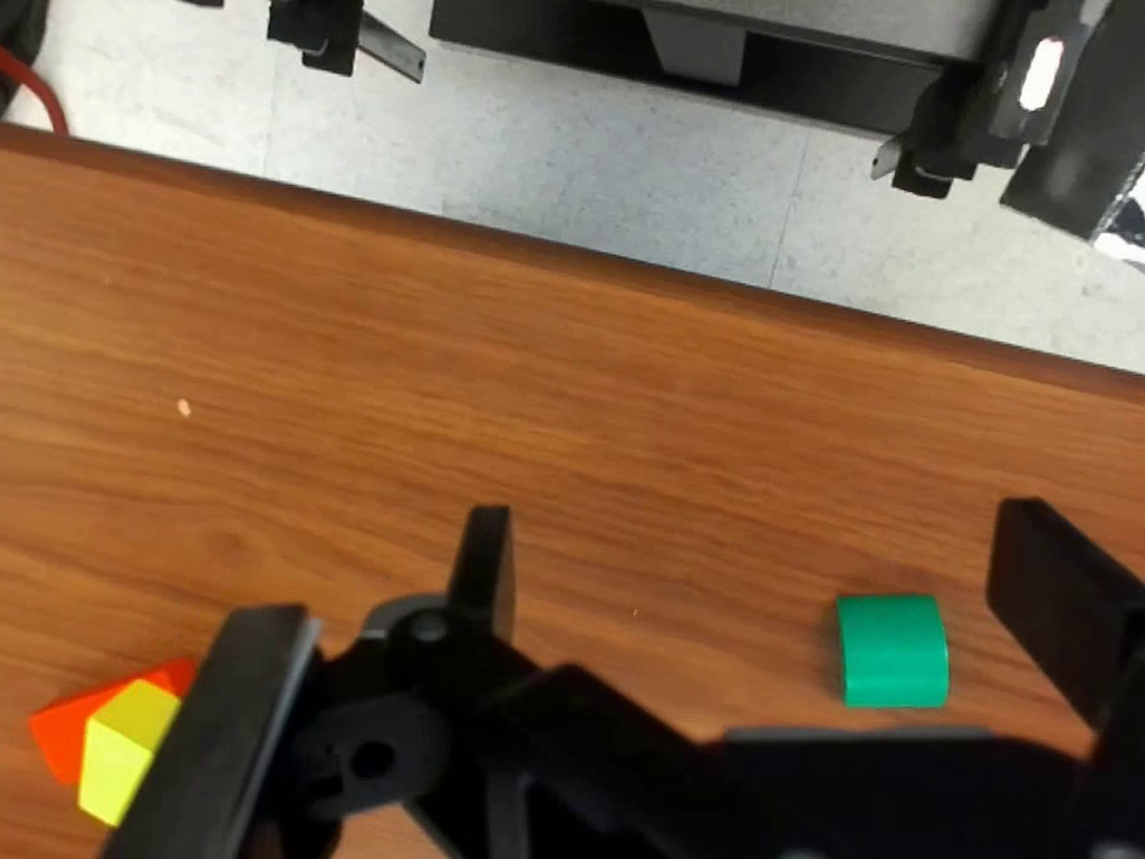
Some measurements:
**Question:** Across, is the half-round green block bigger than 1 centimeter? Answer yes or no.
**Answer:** yes

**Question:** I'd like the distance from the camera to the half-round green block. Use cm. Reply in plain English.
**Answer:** From the lens, the half-round green block is about 27.4 centimeters away.

